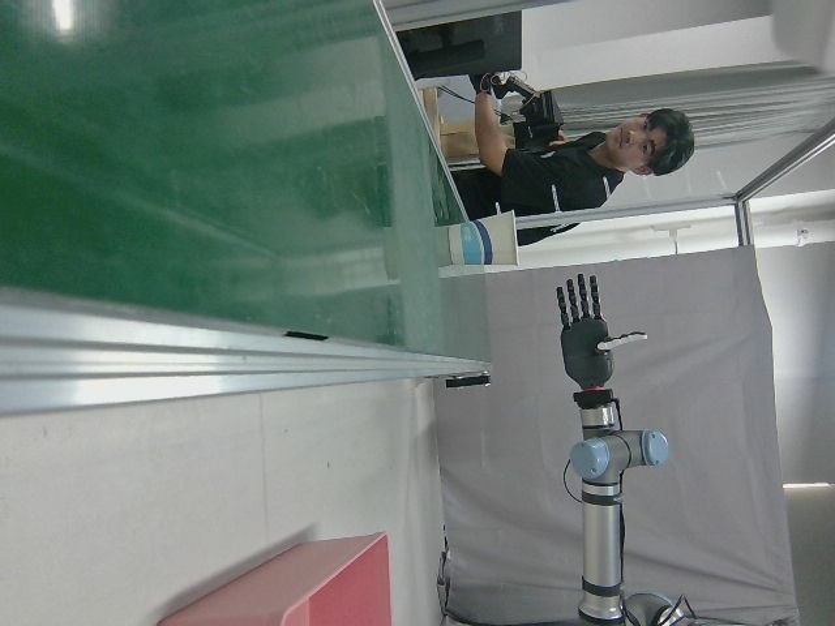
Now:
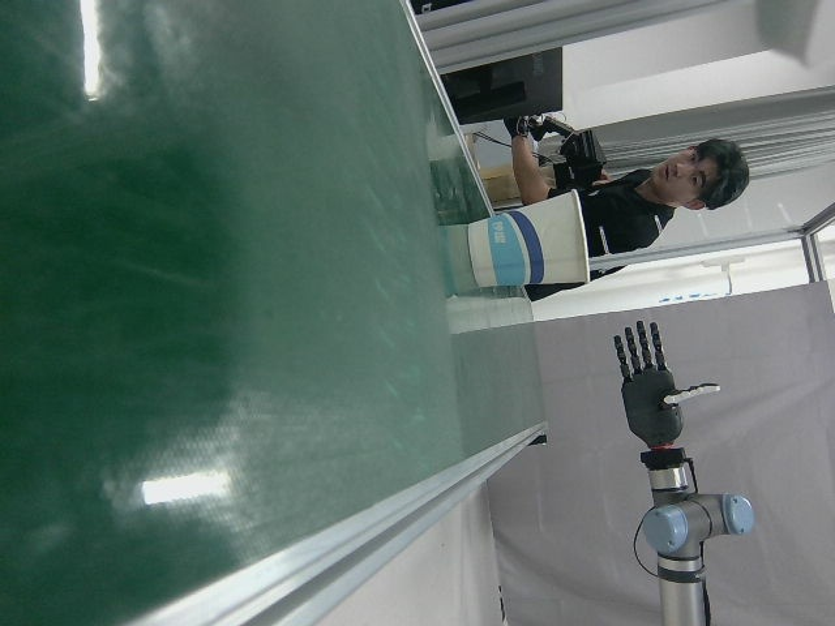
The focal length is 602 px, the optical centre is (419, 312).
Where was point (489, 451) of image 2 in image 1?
[431, 359]
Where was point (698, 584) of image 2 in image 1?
[616, 507]
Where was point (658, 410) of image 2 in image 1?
[592, 355]
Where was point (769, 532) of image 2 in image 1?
[686, 470]
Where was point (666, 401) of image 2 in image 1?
[599, 347]
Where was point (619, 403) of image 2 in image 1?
[558, 349]
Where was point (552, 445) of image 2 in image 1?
[497, 388]
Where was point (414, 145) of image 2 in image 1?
[375, 91]
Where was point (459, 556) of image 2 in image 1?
[406, 482]
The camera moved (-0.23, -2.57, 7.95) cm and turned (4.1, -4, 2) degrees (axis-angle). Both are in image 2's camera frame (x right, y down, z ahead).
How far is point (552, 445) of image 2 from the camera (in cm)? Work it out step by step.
Match in image 1: (497, 388)
Lens distortion: small
With the camera's turn undone = (497, 388) rotated by (-4.1, 4, -2) degrees = (545, 430)
Parallax in y = 430 - 445 = -15 px
Pixels from centre = 430 - 312 = 118 px
Depth = (focal length * move down - pixels from centre * move ahead) / parallax = (602 * (-2.57) - 118 * 7.95) / (-15) = (-1547.14 - 938.1) / (-15) = -2485.24 / (-15) = 165.7 cm
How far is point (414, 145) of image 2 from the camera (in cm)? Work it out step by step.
Match in image 1: (375, 91)
Lens distortion: small
With the camera's turn undone = (375, 91) rotated by (-4.1, 4, -2) degrees = (411, 140)
Parallax in y = 140 - 145 = -5 px, too small to triangulate
Depth ~ 31.6 cm
